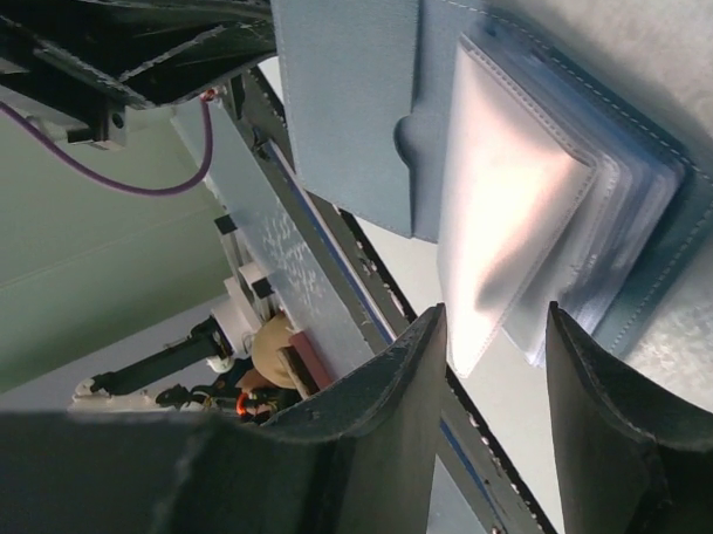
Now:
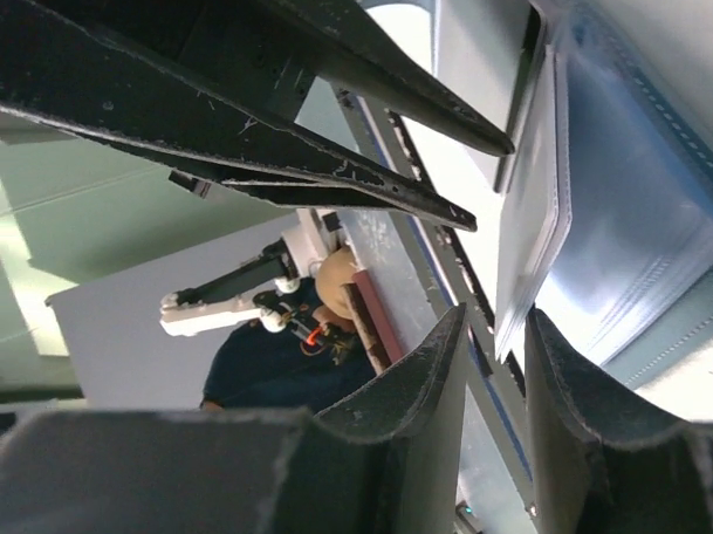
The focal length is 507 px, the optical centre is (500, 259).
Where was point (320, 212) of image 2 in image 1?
[249, 281]
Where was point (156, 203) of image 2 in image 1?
[69, 302]
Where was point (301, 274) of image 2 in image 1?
[235, 351]
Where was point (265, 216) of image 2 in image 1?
[192, 301]
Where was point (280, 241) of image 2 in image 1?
[210, 319]
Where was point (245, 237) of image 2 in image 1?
[170, 324]
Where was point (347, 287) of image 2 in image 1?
[284, 351]
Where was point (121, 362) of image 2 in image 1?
hidden
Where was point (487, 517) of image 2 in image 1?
out of view
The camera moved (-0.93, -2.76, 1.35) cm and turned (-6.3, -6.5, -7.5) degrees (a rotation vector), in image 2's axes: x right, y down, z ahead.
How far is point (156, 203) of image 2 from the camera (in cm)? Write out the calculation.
Match in image 1: (69, 302)
Lens distortion: small
Without the rotation = (69, 302) rotated by (6.3, 6.5, 7.5) degrees = (160, 197)
Shift in y = 197 - 203 = -6 px, too small to triangulate
Estimated depth ≈ 166.2 cm
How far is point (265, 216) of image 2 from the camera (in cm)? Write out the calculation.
Match in image 1: (192, 301)
Lens distortion: small
Without the rotation = (192, 301) rotated by (6.3, 6.5, 7.5) degrees = (266, 210)
Shift in y = 210 - 216 = -6 px, too small to triangulate
Estimated depth ≈ 200.9 cm
